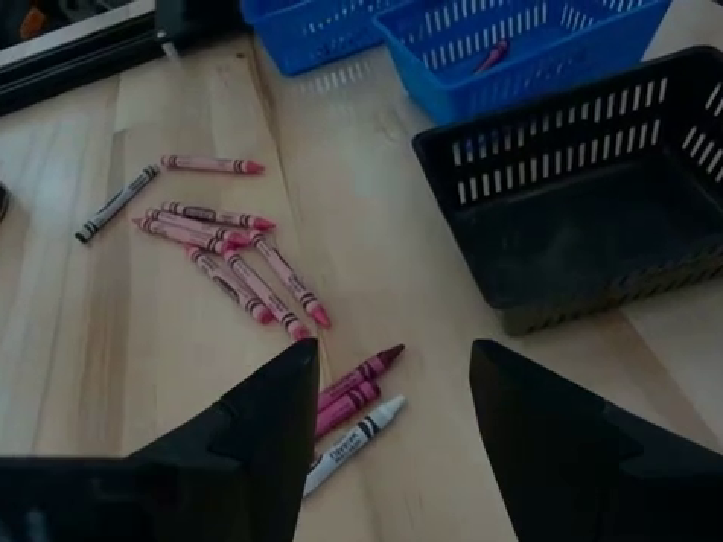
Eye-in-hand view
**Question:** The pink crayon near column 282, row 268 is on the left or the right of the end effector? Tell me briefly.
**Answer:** To grasp the pink crayon near column 282, row 268, the jaws have to slide left.

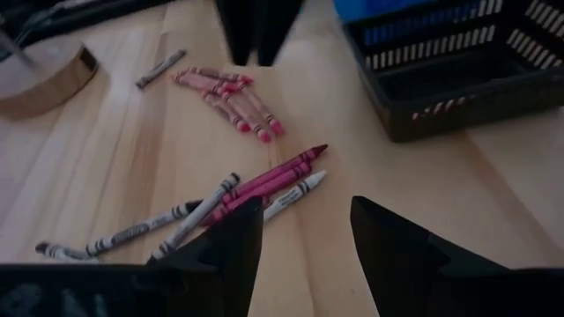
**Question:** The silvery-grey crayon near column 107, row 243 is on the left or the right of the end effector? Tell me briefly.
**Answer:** To grasp the silvery-grey crayon near column 107, row 243, the jaws have to slide left.

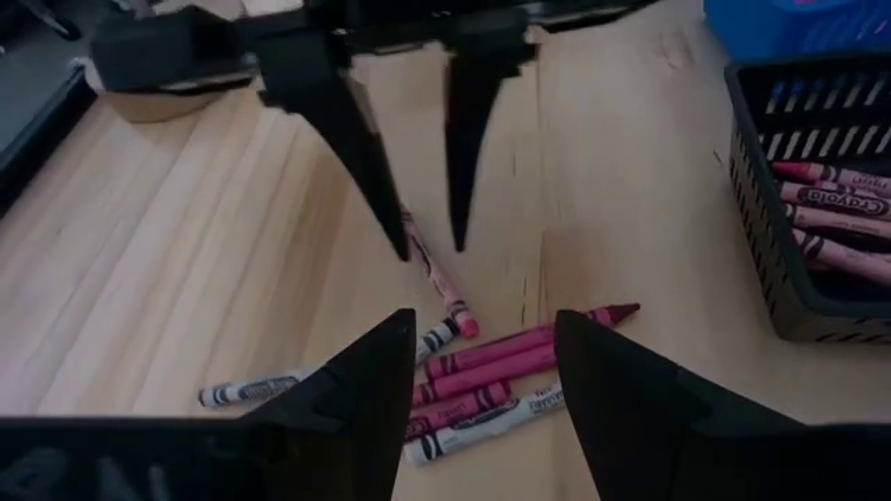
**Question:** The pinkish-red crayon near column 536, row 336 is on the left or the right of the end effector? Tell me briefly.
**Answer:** To grasp the pinkish-red crayon near column 536, row 336, the jaws have to slide right.

